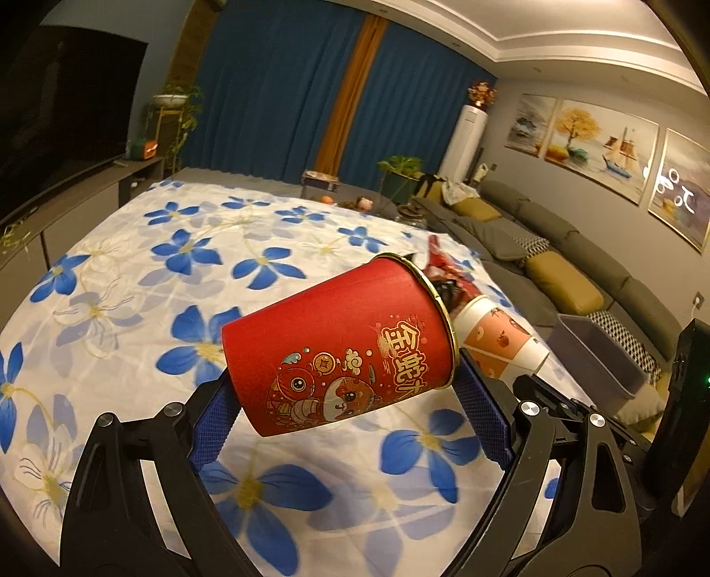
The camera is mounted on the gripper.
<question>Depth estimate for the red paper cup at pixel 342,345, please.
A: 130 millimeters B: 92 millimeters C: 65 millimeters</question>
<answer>B</answer>
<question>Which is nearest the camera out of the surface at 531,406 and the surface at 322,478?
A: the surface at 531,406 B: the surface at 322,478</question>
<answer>A</answer>
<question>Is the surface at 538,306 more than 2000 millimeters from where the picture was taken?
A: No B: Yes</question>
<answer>A</answer>
